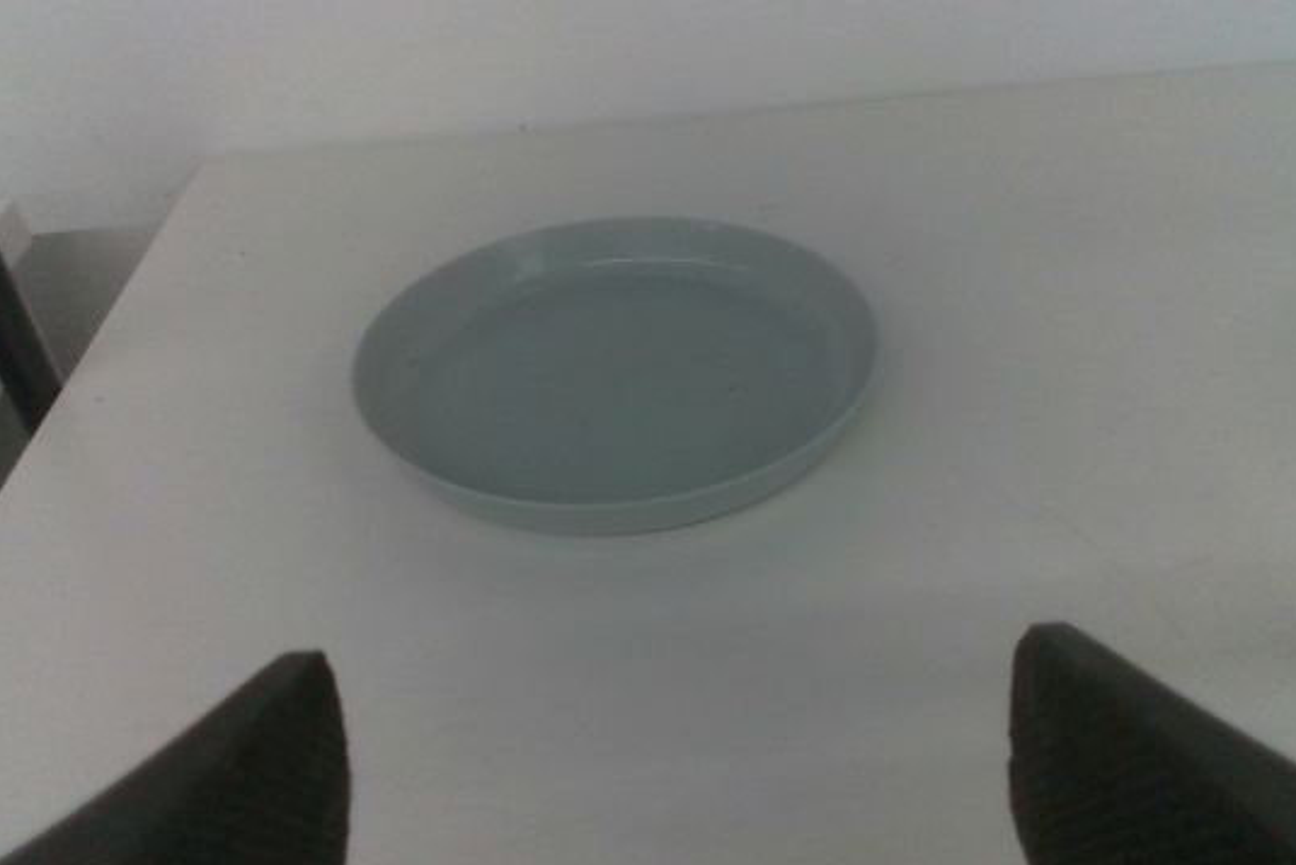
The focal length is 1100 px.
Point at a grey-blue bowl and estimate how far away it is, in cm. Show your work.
Pixel: (611, 374)
Edges: (354, 376), (868, 376)
Apparent size = 868 - 354 = 514 px
Physical size ≈ 18.1 cm
Depth = focal length * physical size / apparent size = 1100 * 18.1 / 514 = 38.7 cm
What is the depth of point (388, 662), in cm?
29.9
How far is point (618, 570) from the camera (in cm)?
32.3
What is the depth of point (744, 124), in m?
0.61
